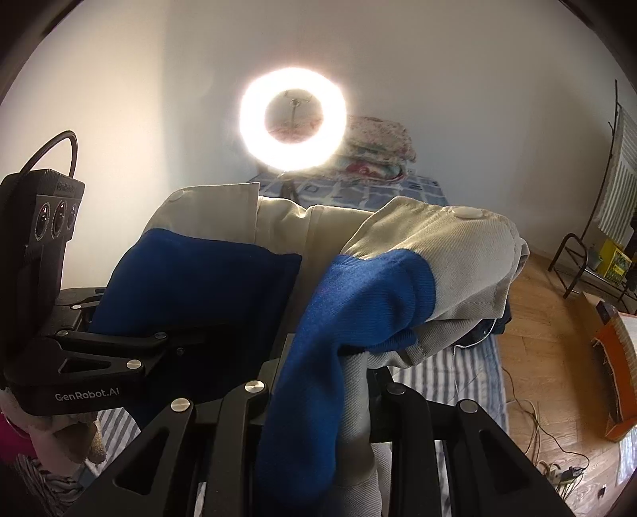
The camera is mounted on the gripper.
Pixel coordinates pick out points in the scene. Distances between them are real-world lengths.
**Question:** For the log: distance between the point at 209,408 and the point at 381,130?
**Answer:** 1156 mm

**Question:** please estimate depth for the point at 399,175
**Answer:** 1064 mm

**Question:** the depth at the point at 241,92?
**Answer:** 846 mm

**Question:** What's nearer the camera in this picture, the point at 220,412 or the point at 381,130?
**Answer:** the point at 220,412

**Question:** Between the point at 209,408 and the point at 402,85, which is at greater depth?
**Answer:** the point at 402,85

